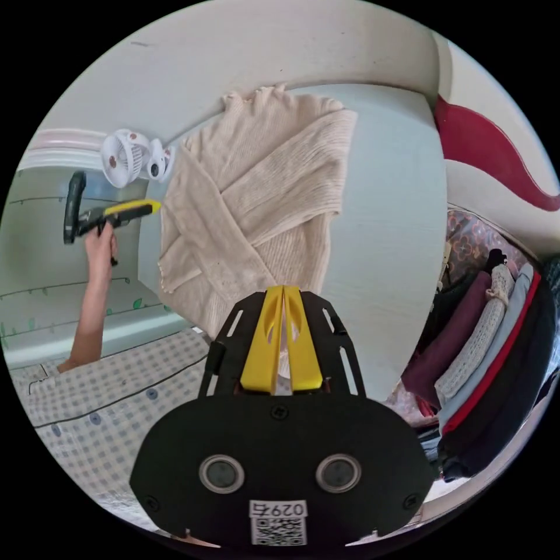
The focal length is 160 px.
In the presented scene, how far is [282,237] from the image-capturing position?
0.219m

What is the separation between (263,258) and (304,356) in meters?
0.184

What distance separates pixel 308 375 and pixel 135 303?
2.716 ft

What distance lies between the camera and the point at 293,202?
20.3 cm

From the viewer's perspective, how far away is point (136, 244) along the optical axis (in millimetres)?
505

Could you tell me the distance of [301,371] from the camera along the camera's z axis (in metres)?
0.063

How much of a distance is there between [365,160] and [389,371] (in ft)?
0.987

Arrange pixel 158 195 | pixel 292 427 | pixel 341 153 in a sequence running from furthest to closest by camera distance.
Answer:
pixel 158 195 > pixel 341 153 > pixel 292 427

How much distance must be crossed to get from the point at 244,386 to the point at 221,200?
0.287 metres

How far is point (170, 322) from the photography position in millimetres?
757

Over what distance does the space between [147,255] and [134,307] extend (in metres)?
0.287

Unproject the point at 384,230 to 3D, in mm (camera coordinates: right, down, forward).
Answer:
(127, -67, 174)

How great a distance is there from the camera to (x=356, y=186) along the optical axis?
7.06 inches

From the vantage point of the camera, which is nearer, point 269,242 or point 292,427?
point 292,427

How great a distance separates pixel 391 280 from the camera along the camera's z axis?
0.587ft

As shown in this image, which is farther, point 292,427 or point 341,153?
point 341,153

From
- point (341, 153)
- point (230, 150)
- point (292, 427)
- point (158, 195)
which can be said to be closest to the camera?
point (292, 427)

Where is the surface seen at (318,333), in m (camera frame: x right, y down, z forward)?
(0.019, 0.025, 0.079)

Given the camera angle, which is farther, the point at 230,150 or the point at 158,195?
the point at 158,195

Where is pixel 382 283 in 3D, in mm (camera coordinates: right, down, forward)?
(128, -2, 184)

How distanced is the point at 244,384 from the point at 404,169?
0.275 m

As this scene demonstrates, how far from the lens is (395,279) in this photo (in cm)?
17.6

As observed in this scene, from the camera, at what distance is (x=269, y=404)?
46 millimetres
